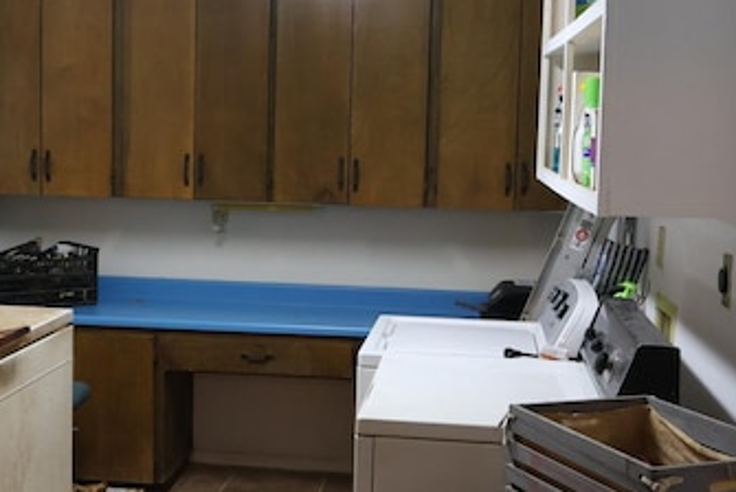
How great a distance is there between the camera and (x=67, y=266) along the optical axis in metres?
4.65

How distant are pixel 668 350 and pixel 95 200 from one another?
127 inches

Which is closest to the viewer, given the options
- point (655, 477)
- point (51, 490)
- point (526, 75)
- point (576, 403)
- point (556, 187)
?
point (655, 477)

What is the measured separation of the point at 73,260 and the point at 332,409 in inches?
50.8

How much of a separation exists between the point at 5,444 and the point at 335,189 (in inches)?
75.6

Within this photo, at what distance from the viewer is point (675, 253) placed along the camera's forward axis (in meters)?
2.91

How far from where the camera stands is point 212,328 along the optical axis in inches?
173

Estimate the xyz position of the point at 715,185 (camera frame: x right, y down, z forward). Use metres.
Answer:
(0.60, -0.11, 2.03)

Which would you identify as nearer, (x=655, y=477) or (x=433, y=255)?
(x=655, y=477)

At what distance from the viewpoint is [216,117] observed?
15.1 feet

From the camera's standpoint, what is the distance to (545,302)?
3.89 metres

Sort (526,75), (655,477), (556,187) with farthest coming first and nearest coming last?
(526,75), (556,187), (655,477)

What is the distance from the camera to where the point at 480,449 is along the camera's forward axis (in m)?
2.40

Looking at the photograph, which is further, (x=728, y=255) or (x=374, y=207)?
(x=374, y=207)

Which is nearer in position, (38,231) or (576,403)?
(576,403)

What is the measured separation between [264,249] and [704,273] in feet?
8.69

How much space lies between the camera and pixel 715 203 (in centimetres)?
203

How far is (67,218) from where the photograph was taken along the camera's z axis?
5007mm

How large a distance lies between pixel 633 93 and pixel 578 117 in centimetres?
69

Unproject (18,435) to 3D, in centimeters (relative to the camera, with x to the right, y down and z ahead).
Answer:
(-100, 54, 316)

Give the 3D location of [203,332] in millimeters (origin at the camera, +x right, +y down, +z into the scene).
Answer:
(-649, 342, 4408)

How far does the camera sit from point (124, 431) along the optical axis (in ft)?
14.6

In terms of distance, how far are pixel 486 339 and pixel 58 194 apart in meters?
2.09
